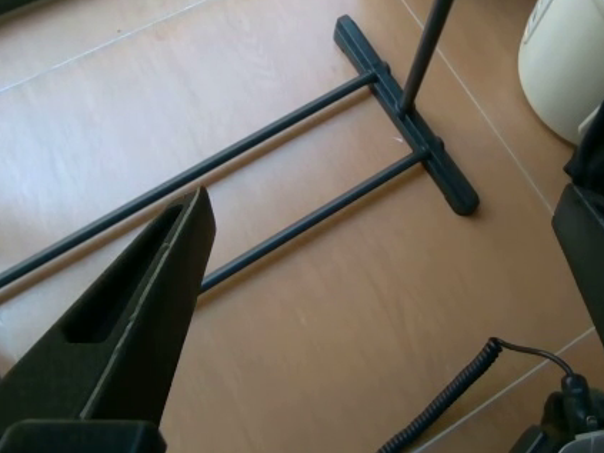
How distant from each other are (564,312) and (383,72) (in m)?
0.503

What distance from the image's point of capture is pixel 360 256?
748mm

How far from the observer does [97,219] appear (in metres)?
0.783

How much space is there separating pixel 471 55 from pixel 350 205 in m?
0.370

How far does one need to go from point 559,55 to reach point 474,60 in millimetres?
198

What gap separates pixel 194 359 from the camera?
725 mm

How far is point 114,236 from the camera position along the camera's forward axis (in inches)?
30.63

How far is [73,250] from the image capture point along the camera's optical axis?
77.7 cm

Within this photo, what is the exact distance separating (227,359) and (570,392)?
47.3cm

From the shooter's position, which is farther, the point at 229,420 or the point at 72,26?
the point at 72,26

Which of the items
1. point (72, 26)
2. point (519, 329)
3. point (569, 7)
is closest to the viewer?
point (569, 7)

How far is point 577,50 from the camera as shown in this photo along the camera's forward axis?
59.8 centimetres

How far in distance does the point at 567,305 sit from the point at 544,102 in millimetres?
339

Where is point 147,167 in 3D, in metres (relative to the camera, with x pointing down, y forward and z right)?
(-0.097, 0.799, -0.251)

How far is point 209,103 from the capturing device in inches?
32.37

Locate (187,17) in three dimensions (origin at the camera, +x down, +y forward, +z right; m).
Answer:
(-0.378, 0.864, -0.204)

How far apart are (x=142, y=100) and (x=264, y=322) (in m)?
0.434

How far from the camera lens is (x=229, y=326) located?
73.4cm

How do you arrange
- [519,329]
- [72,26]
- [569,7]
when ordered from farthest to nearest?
1. [72,26]
2. [519,329]
3. [569,7]

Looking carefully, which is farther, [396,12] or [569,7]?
[396,12]

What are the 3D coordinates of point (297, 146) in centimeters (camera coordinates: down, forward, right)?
(-13.6, 79.8, -0.5)

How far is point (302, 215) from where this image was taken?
0.769 m

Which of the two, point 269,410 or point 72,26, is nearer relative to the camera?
point 269,410
